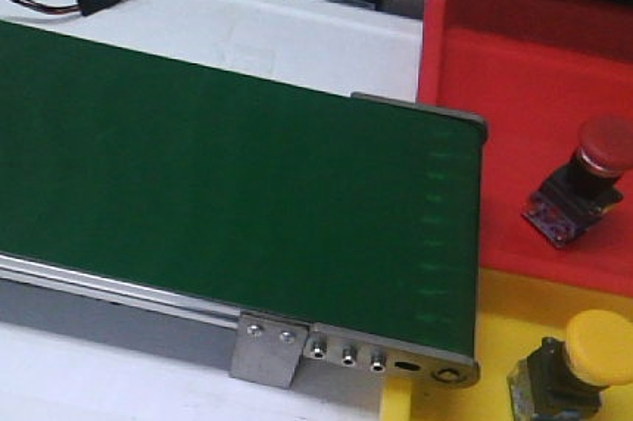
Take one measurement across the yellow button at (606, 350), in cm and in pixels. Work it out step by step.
Physical span ≈ 3.6 cm
Opposite edges: (606, 311), (606, 384)
Apparent span = 384 - 311 = 73 px
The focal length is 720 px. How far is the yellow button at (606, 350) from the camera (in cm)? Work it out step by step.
Depth = focal length * physical span / apparent span = 720 * 3.6 / 73 = 35.5 cm
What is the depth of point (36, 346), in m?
0.394
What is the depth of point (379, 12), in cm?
56.1
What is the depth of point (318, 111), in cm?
40.1
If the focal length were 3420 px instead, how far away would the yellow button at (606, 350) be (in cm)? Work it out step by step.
Depth = focal length * physical span / apparent span = 3420 * 3.6 / 73 = 168.7 cm
